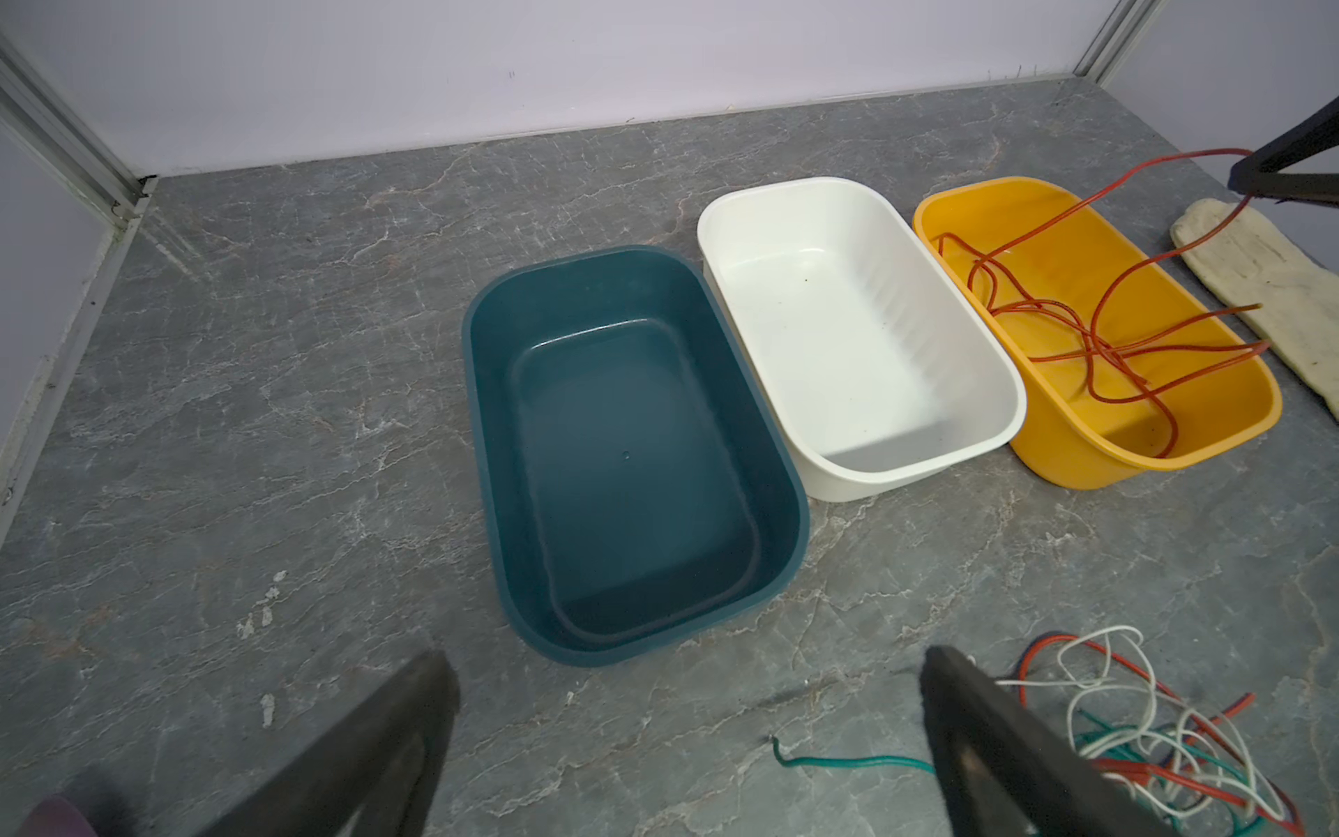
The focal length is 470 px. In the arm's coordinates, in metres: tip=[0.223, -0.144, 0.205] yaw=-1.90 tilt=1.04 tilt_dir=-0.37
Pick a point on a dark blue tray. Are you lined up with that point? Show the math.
Dark blue tray: at (648, 507)
Where the gripper would land if lowered vertically: (652, 719)
Offset right in the picture ≈ -0.004 m
Offset up in the picture ≈ 0.112 m
Picture right, in the arm's axes = (cos(yaw), sin(yaw)) = (cos(-1.90), sin(-1.90)) = (-0.323, -0.946)
Picture up, in the arm's axes = (-sin(yaw), cos(yaw)) = (0.946, -0.323)
Move = offset right * picture right + offset up * picture up = -0.004 * (-0.323, -0.946) + 0.112 * (0.946, -0.323) = (0.107, -0.032) m
Goal = tip + move = (0.223, -0.144) + (0.107, -0.032) = (0.330, -0.176) m
Distance to move = sqrt(0.107^2 + (-0.032)^2) = 0.112 m
Lined up (within 0.02 m)? 0.112 >= 0.02, so no
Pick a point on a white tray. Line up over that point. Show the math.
White tray: at (890, 379)
Where the gripper would land if lowered vertically: (652, 719)
Offset right in the picture ≈ 0.185 m
Offset up in the picture ≈ 0.213 m
Picture right, in the arm's axes = (cos(yaw), sin(yaw)) = (cos(-1.90), sin(-1.90)) = (-0.323, -0.946)
Picture up, in the arm's axes = (-sin(yaw), cos(yaw)) = (0.946, -0.323)
Move = offset right * picture right + offset up * picture up = 0.185 * (-0.323, -0.946) + 0.213 * (0.946, -0.323) = (0.142, -0.244) m
Goal = tip + move = (0.223, -0.144) + (0.142, -0.244) = (0.365, -0.388) m
Distance to move = sqrt(0.142^2 + (-0.244)^2) = 0.282 m
Lined up already (within 0.02 m)? 0.282 >= 0.02, so no
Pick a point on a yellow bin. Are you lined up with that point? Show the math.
Yellow bin: at (1085, 443)
Where the gripper would land if lowered vertically: (652, 719)
Offset right in the picture ≈ 0.262 m
Offset up in the picture ≈ 0.131 m
Picture right, in the arm's axes = (cos(yaw), sin(yaw)) = (cos(-1.90), sin(-1.90)) = (-0.323, -0.946)
Picture up, in the arm's axes = (-sin(yaw), cos(yaw)) = (0.946, -0.323)
Move = offset right * picture right + offset up * picture up = 0.262 * (-0.323, -0.946) + 0.131 * (0.946, -0.323) = (0.039, -0.290) m
Goal = tip + move = (0.223, -0.144) + (0.039, -0.290) = (0.262, -0.434) m
Distance to move = sqrt(0.039^2 + (-0.290)^2) = 0.293 m
Lined up (within 0.02 m)? 0.293 >= 0.02, so no
